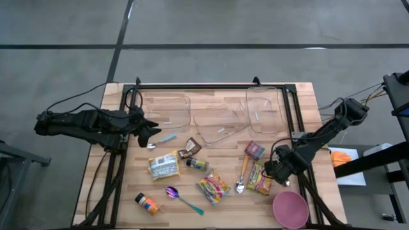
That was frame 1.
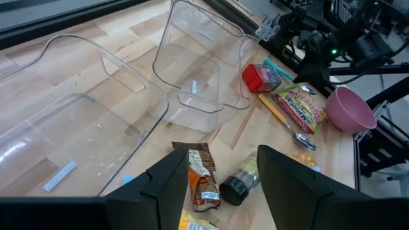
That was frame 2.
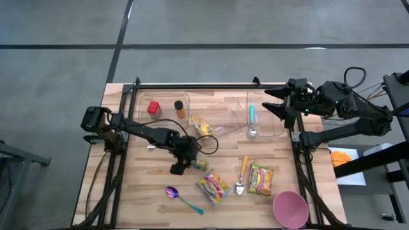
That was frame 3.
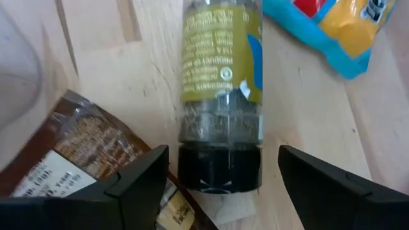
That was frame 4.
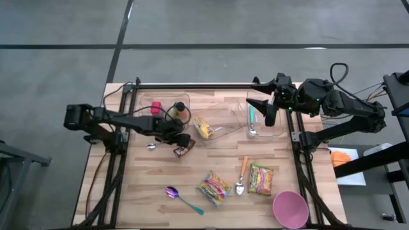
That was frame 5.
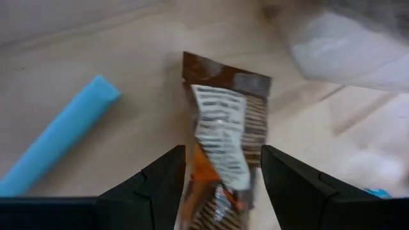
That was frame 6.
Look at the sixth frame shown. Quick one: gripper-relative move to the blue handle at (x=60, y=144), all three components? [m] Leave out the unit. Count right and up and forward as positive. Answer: -0.081, +0.009, -0.007
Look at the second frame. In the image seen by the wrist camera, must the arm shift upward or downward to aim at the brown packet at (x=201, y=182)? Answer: down
